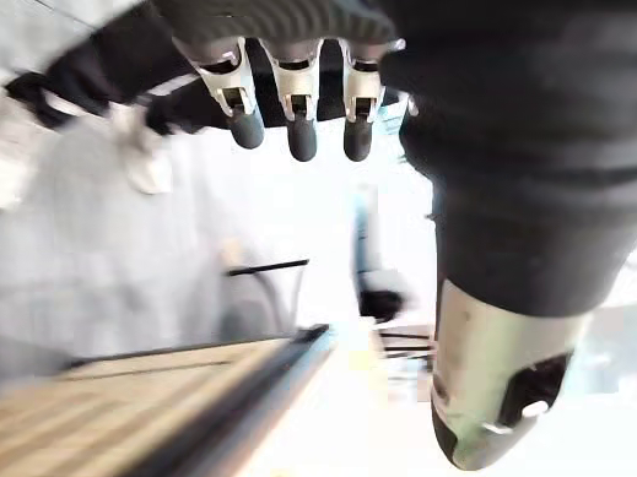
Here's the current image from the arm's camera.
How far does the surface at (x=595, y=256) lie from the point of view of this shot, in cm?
~6.2 cm
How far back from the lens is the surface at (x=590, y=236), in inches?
~2.3 in
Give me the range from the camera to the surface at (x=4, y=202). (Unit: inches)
~25.9 in
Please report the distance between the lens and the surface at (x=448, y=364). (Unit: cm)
~9.1 cm
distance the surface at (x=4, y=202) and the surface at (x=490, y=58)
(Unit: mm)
~824 mm
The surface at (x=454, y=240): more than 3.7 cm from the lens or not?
Yes
